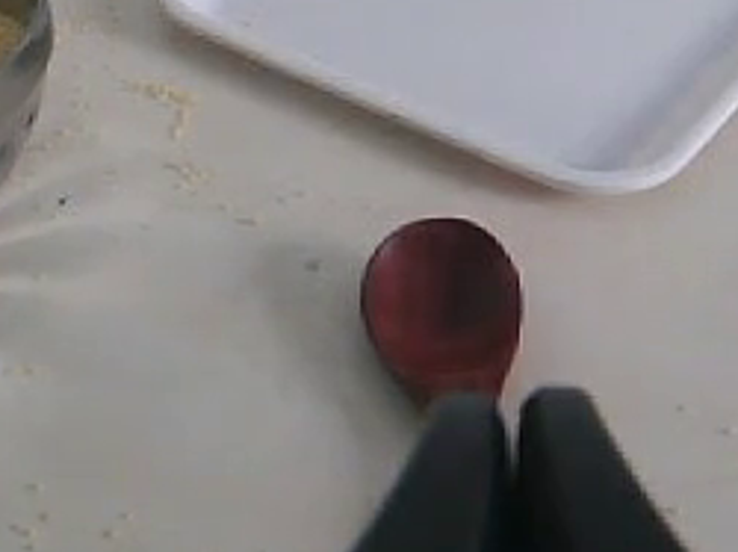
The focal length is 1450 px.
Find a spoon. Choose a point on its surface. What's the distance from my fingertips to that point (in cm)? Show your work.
Where the fingertips would meet: pixel (516, 493), depth: about 12.0 cm
Spoon: pixel (441, 293), depth: about 37.6 cm
Ahead = object depth - fingertip depth = 37.6 - 12.0 = 25.6 cm
Right of the fingertips: about -2.1 cm
Down from the fingertips: about 1.7 cm
Distance = sqrt(ahead^2 + right^2 + down^2) = sqrt(25.6^2 + (-2.1)^2 + 1.7^2) = 25.7 cm
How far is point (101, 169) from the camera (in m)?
0.429
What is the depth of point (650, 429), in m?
0.359
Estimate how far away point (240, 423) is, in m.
0.352
